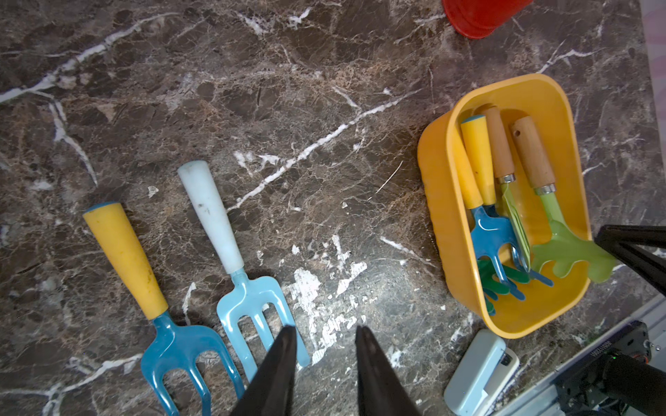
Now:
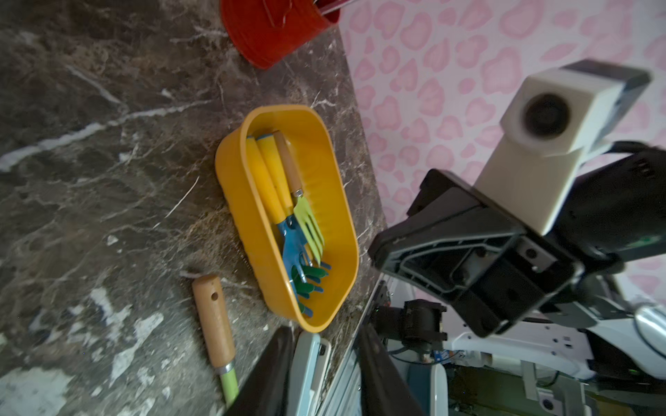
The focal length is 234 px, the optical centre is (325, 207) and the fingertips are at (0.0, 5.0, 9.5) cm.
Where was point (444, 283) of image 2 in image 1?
out of view
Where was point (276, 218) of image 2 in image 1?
[471, 203]
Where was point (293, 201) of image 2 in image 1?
[498, 188]
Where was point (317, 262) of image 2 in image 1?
[521, 265]
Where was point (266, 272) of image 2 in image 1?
[452, 255]
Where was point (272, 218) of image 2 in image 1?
[466, 202]
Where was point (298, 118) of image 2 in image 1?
[522, 89]
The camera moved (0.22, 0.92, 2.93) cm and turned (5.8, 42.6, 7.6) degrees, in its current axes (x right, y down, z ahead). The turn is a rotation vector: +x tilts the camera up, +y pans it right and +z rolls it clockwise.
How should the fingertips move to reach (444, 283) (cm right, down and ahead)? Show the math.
Match in image 1: out of view, so can't triangulate
Depth ≈ 15.3 cm
Right of the camera ≈ 7.8 cm
Down from the camera ≈ 4.7 cm
Offset = (right, down, depth) - fingertips = (7.8, 4.7, 15.3) - (0.0, 5.0, 9.5) = (7.8, -0.3, 5.8) cm
Between the fingers? no
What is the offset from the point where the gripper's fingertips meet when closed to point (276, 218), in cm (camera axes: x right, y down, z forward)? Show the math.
Match in image 1: (471, 203)
Lens distortion: small
With the camera's turn undone = (471, 203) rotated by (-5.8, -42.6, -7.6) degrees = (281, 221)
Shift in x = 281 - 276 = 5 px, too small to triangulate
Depth ≈ 28.8 cm
Right of the camera = (x - centre x) * depth / focal length = (276 - 325) * 28.8 / 234 = -6.0 cm
Down from the camera = (y - centre y) * depth / focal length = (218 - 207) * 28.8 / 234 = 1.4 cm
Offset = (right, down, depth) - fingertips = (-6.0, 1.4, 28.8) - (0.0, 5.0, 9.5) = (-6.0, -3.6, 19.3) cm
Between the fingers? no
